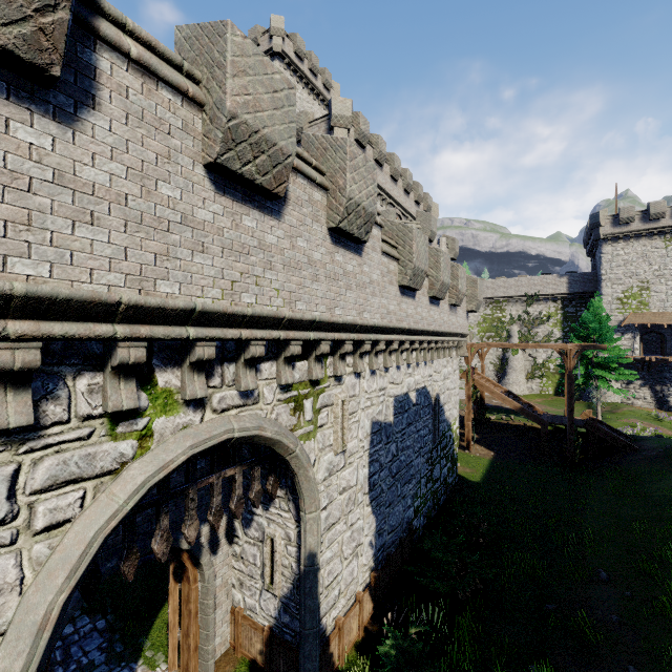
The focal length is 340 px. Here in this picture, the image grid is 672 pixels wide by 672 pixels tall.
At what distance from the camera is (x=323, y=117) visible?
22.7 metres

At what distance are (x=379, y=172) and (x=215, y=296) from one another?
25861 millimetres

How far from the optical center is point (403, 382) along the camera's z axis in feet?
40.2

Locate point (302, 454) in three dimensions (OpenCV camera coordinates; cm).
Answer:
(-68, 241, 686)

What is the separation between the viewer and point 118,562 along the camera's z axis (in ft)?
15.8

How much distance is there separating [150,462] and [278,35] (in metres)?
41.7

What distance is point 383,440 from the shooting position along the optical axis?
10.8 meters

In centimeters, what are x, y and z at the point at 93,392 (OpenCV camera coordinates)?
(-283, 66, 393)

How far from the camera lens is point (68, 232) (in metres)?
3.31

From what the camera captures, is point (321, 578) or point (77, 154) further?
point (321, 578)

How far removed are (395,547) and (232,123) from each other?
1288cm

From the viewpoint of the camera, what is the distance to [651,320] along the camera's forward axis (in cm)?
3741

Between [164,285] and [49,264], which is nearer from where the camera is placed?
[49,264]

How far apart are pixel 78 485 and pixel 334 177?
658 cm

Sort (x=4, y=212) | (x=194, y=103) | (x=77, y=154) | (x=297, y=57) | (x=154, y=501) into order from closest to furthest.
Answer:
(x=4, y=212) → (x=77, y=154) → (x=194, y=103) → (x=154, y=501) → (x=297, y=57)

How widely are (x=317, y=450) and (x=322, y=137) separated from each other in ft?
22.6

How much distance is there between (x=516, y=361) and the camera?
154ft

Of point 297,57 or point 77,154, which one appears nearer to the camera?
point 77,154

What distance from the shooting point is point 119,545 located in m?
6.51

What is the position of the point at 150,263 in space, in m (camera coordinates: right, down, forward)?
(-2.20, -0.87, 3.99)

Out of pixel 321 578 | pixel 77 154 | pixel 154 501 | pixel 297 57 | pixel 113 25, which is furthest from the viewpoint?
pixel 297 57

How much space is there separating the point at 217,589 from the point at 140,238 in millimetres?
8794

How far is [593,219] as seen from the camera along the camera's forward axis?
40.4 meters
